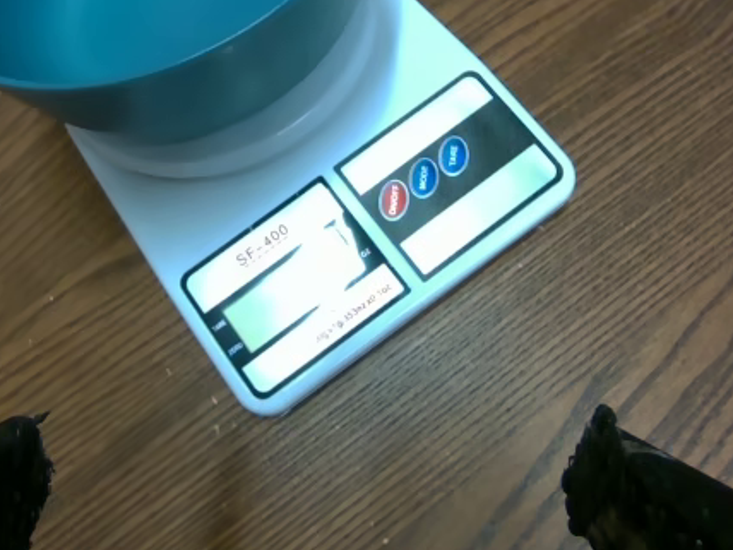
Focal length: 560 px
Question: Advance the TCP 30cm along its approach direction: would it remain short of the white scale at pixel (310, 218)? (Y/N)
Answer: N

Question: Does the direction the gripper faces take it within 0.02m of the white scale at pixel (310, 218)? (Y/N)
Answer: Y

